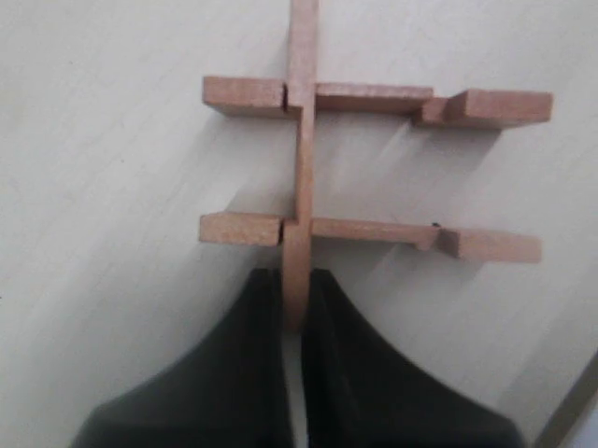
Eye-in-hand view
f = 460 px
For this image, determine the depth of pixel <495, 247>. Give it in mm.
95
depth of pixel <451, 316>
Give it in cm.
12.5
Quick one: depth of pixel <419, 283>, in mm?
125
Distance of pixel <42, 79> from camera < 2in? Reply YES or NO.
NO.
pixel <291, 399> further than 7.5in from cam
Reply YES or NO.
NO.
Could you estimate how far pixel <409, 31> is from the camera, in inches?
4.8
